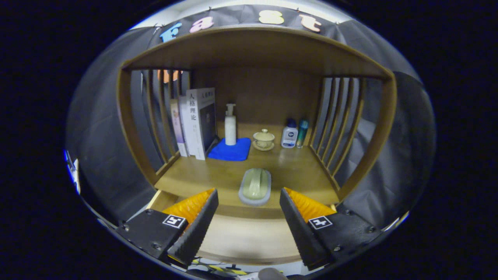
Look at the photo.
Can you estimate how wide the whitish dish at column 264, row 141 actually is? Approx. 70 mm.
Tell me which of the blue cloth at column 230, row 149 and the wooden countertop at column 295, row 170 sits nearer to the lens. The wooden countertop.
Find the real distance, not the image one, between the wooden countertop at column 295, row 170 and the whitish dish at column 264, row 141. Approx. 169 mm.
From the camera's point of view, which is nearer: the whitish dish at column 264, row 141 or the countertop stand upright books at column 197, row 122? The countertop stand upright books.
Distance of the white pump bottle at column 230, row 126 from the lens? Approx. 480 mm.
